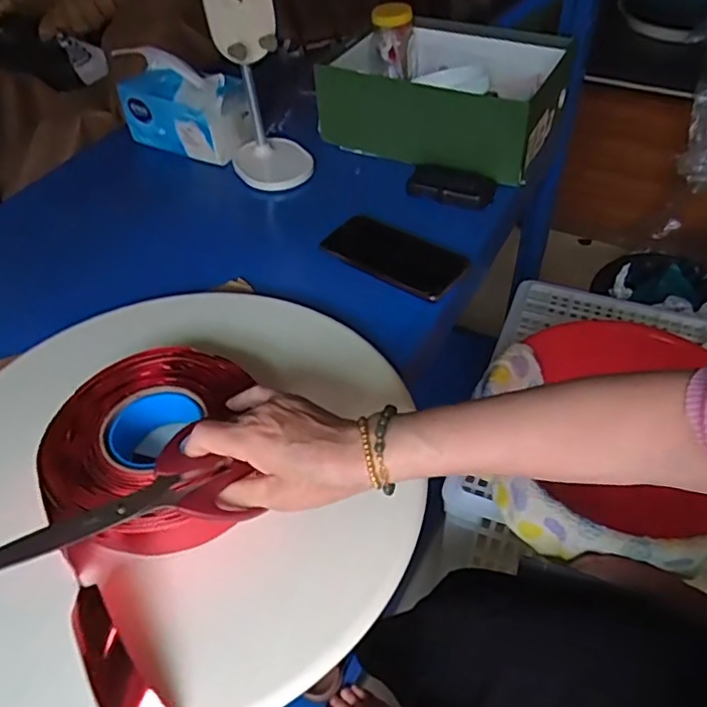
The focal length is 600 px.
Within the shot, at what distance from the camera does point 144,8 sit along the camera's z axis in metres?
1.055

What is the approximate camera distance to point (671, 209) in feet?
4.835

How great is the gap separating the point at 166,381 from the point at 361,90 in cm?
48.0

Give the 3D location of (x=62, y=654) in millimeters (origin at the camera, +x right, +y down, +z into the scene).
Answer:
(-195, 203, 399)

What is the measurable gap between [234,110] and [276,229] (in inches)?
7.08

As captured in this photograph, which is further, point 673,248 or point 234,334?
point 673,248

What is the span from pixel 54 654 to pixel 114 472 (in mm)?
125

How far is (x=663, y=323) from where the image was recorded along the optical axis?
0.929m

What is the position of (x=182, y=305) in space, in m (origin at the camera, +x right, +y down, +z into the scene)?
(-0.170, -0.046, 0.611)

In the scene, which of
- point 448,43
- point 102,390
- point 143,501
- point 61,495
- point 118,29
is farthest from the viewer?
point 118,29

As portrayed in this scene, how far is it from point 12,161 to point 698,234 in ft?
4.995

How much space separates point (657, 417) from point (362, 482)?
0.179m

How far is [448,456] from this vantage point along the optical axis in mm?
365

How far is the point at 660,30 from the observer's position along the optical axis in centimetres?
150.3

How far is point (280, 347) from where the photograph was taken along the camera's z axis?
1.888ft

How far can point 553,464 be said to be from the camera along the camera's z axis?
35.8 centimetres

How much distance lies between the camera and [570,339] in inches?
29.72

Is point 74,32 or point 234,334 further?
point 74,32

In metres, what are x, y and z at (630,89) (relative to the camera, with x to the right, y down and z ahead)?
(0.641, -0.607, 1.391)

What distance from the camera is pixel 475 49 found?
89.0 cm

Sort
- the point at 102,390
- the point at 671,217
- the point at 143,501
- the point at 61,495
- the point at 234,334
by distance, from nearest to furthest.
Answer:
the point at 143,501, the point at 61,495, the point at 102,390, the point at 234,334, the point at 671,217

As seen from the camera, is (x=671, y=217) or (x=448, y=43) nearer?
(x=448, y=43)

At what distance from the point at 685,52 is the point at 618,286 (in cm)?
55.9
